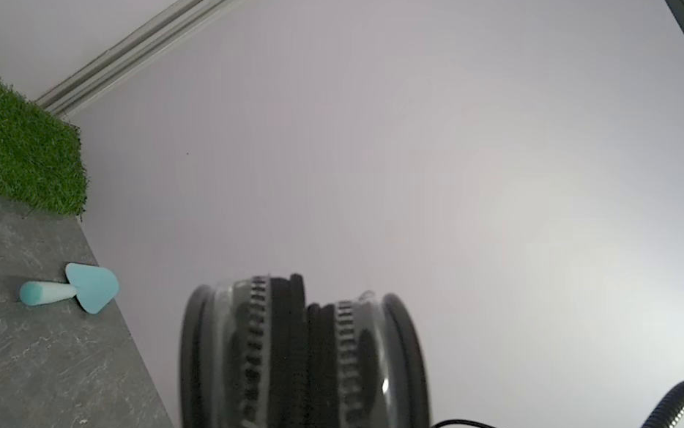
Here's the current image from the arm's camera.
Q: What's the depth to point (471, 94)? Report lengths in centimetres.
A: About 77.8 centimetres.
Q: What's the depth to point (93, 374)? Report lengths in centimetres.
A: About 58.5 centimetres.
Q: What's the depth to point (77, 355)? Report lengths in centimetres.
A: About 57.8 centimetres.
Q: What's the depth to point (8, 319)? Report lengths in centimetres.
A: About 49.9 centimetres.
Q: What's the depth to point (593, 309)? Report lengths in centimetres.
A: About 72.5 centimetres.
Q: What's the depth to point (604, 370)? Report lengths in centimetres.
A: About 71.3 centimetres.
